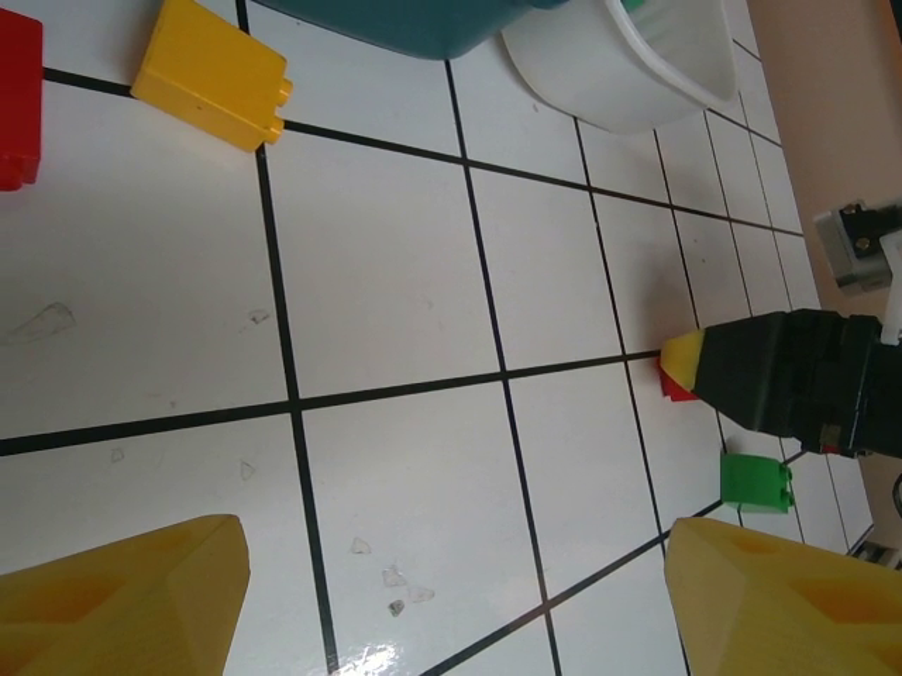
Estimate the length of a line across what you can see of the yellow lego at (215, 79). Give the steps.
True span ≈ 3.4 cm
Edge pixels: (193, 126), (240, 30)
Span in pixels = √((240 − 193)² + (126 − 30)²) = 107 px
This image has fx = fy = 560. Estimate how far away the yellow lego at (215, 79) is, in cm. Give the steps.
Depth = focal length × true span ÷ span in pixels = 560 × 3.4 ÷ 107 = 17.8 cm
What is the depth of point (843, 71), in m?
0.59
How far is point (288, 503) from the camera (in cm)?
17.3
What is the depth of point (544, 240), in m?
0.28
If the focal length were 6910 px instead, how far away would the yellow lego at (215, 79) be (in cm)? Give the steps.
Depth = focal length × true span ÷ span in pixels = 6910 × 3.4 ÷ 107 = 219.6 cm
